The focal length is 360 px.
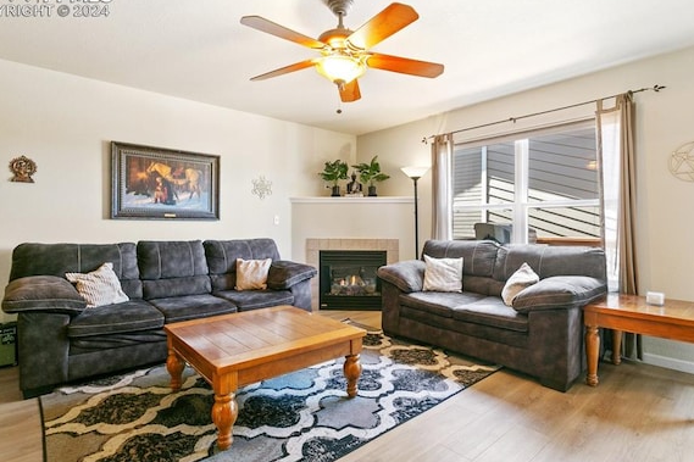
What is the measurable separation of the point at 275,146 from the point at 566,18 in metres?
3.49

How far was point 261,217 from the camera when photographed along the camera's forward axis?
479 centimetres

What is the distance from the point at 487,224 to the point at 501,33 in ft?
6.44

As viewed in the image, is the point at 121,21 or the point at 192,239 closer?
the point at 121,21

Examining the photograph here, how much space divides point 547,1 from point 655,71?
59.1 inches

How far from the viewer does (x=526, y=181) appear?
3943 mm

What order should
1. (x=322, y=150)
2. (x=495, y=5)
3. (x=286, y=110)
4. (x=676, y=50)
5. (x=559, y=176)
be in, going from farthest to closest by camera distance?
(x=322, y=150)
(x=286, y=110)
(x=559, y=176)
(x=676, y=50)
(x=495, y=5)

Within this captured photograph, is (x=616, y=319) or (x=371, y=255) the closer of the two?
(x=616, y=319)

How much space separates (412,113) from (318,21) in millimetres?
2389

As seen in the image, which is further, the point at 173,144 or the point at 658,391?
the point at 173,144

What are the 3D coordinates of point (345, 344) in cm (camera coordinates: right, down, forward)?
(-1, 74, 236)

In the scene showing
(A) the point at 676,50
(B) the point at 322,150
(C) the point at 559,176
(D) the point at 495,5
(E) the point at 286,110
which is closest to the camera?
(D) the point at 495,5

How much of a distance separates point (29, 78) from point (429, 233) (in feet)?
14.5

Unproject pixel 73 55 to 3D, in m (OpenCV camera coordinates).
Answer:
(-2.27, -1.46, 3.05)

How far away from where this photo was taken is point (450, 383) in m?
2.61

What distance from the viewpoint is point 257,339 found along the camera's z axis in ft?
7.41

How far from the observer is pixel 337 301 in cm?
482

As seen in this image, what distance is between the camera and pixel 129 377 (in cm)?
276

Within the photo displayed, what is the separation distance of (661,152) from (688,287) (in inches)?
43.4

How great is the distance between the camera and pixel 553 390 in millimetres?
2509

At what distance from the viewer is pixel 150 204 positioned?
3.92 meters

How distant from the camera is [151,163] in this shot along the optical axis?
3911 millimetres

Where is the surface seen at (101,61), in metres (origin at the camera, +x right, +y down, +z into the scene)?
(-2.12, -1.46, 3.17)
